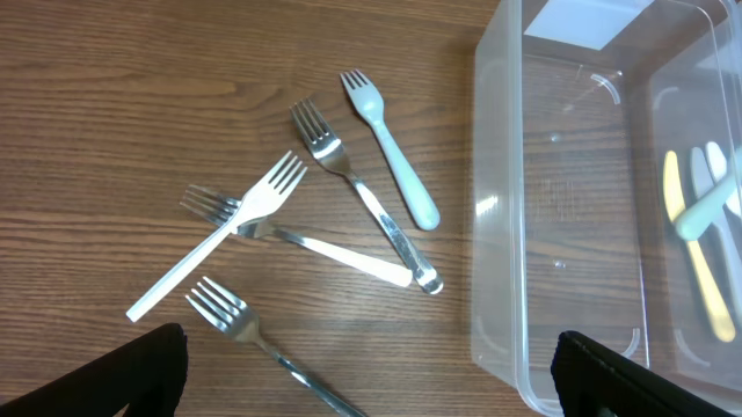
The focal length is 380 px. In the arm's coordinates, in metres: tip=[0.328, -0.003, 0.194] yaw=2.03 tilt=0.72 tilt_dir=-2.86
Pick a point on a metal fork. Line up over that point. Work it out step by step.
Metal fork: pixel (322, 143)
Where the gripper would land: (330, 316)
Offset right in the image: about -0.011 m
Offset up in the image: about 0.139 m
Image right, in the arm's axes = (cos(yaw), sin(yaw)) = (cos(2.03), sin(2.03)) = (-0.443, 0.896)
Image up, in the arm's axes = (-sin(yaw), cos(yaw)) = (-0.896, -0.443)
Move = offset right * image right + offset up * image up = -0.011 * (-0.443, 0.896) + 0.139 * (-0.896, -0.443) = (-0.120, -0.071) m
New position = tip + move = (0.328, -0.003) + (-0.120, -0.071) = (0.208, -0.074) m
Distance to move = sqrt((-0.120)^2 + (-0.071)^2) = 0.139 m
Lined up before the move (within 0.02 m)? 0.139 >= 0.02, so no
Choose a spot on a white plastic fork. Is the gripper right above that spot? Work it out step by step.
White plastic fork: pixel (364, 94)
Where the gripper would land: (330, 316)
Offset right in the image: about 0.023 m
Offset up in the image: about 0.186 m
Image right, in the arm's axes = (cos(yaw), sin(yaw)) = (cos(2.03), sin(2.03)) = (-0.443, 0.896)
Image up, in the arm's axes = (-sin(yaw), cos(yaw)) = (-0.896, -0.443)
Move = offset right * image right + offset up * image up = 0.023 * (-0.443, 0.896) + 0.186 * (-0.896, -0.443) = (-0.177, -0.062) m
New position = tip + move = (0.328, -0.003) + (-0.177, -0.062) = (0.151, -0.065) m
Distance to move = sqrt((-0.177)^2 + (-0.062)^2) = 0.188 m
Lined up (within 0.02 m)? 0.188 >= 0.02, so no
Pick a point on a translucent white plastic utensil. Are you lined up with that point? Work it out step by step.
Translucent white plastic utensil: pixel (714, 154)
Where the gripper would land: (330, 316)
Offset right in the image: about 0.309 m
Offset up in the image: about 0.131 m
Image right, in the arm's axes = (cos(yaw), sin(yaw)) = (cos(2.03), sin(2.03)) = (-0.443, 0.896)
Image up, in the arm's axes = (-sin(yaw), cos(yaw)) = (-0.896, -0.443)
Move = offset right * image right + offset up * image up = 0.309 * (-0.443, 0.896) + 0.131 * (-0.896, -0.443) = (-0.254, 0.219) m
New position = tip + move = (0.328, -0.003) + (-0.254, 0.219) = (0.074, 0.216) m
Distance to move = sqrt((-0.254)^2 + 0.219^2) = 0.335 m
Lined up (within 0.02 m)? 0.335 >= 0.02, so no
